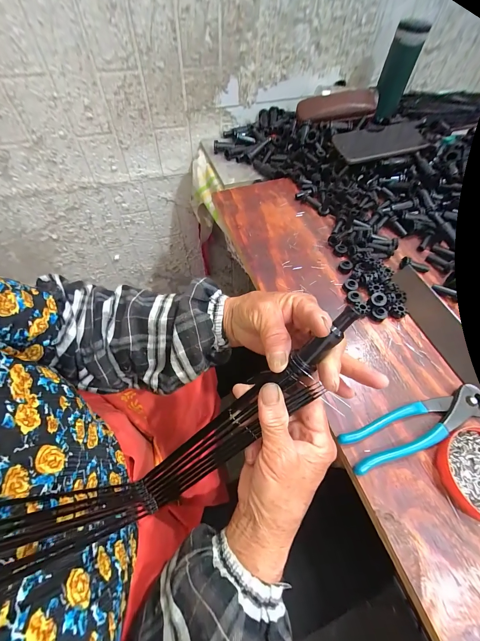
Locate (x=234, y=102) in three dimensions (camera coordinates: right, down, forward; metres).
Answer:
(-0.012, -0.502, 0.613)

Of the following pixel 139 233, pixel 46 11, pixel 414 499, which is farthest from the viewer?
pixel 139 233

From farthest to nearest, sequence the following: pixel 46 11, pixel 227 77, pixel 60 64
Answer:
pixel 227 77 → pixel 60 64 → pixel 46 11

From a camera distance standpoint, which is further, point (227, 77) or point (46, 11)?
point (227, 77)

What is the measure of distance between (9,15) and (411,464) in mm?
804

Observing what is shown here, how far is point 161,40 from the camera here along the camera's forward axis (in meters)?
0.494

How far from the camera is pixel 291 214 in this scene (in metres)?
0.470

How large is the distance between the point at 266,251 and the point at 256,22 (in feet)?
1.501

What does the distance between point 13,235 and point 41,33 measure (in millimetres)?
429

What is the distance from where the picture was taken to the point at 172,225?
80.8cm

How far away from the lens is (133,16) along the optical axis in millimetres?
458

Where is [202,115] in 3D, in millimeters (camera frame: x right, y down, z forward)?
(-87, -470, 609)

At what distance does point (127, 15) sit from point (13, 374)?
23.91 inches

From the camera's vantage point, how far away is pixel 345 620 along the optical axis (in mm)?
764

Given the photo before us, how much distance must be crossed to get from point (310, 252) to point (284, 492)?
328 mm

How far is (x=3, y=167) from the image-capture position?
1.811ft

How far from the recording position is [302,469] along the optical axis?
204 millimetres

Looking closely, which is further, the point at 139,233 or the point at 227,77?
the point at 139,233

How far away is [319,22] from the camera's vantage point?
1.752 feet

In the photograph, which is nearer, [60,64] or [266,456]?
[266,456]

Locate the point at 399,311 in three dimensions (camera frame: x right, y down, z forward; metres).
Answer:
(0.206, -0.011, 0.342)

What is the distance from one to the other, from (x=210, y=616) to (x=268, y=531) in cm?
6.1

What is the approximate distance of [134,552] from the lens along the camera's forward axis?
0.821ft
